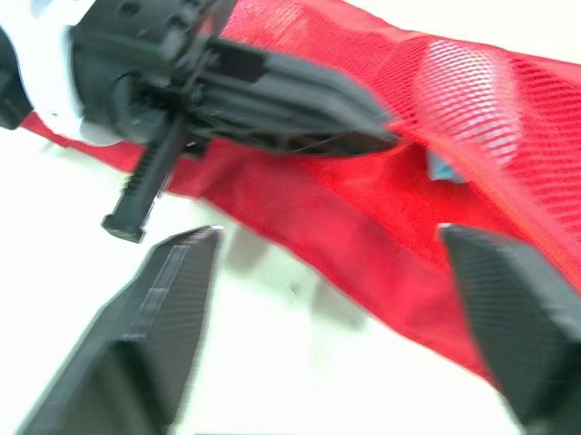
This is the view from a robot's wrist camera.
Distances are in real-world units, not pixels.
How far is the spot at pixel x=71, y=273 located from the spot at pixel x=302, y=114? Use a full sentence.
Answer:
The spot at pixel x=71, y=273 and the spot at pixel x=302, y=114 sit about 0.143 meters from each other.
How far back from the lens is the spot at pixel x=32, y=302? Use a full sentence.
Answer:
From the lens, the spot at pixel x=32, y=302 is about 0.172 meters away.
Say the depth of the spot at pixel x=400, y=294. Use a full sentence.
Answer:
The z-distance from the camera to the spot at pixel x=400, y=294 is 0.146 meters.
